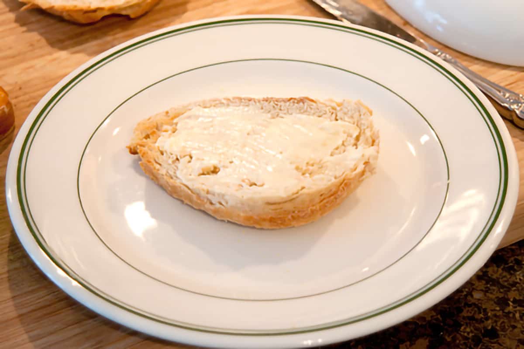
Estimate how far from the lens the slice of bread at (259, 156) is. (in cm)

Depth: 33.6 cm.

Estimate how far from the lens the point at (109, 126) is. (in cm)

Depth: 37.4 cm.

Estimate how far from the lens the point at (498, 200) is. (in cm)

Depth: 31.6 cm.

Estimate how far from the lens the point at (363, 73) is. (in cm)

Depth: 39.0 cm.

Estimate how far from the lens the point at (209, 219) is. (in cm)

Depth: 33.9 cm.

